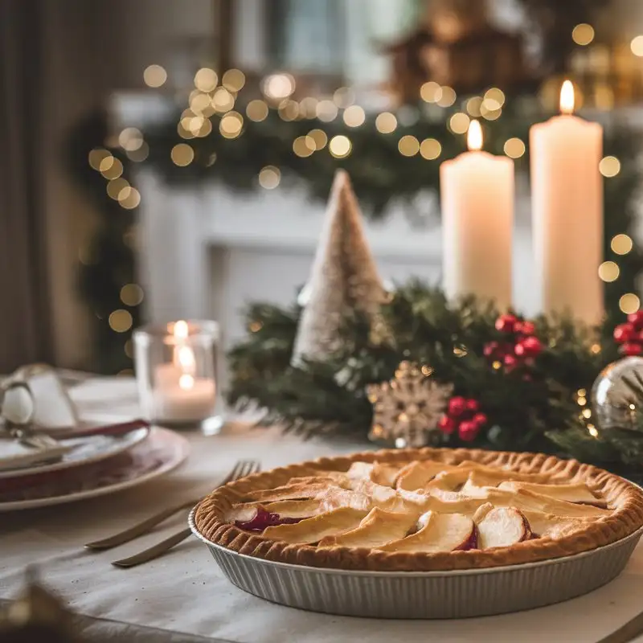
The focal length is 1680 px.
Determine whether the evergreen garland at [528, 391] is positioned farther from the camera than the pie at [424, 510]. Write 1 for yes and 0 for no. 1
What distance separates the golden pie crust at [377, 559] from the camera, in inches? approx. 33.7 inches
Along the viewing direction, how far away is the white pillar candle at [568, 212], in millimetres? approx. 1284 millimetres
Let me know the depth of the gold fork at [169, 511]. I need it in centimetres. approx. 104.5 centimetres
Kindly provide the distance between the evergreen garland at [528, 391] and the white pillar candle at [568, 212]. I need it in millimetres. approx. 168 millimetres
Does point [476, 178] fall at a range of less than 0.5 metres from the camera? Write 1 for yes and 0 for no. 0
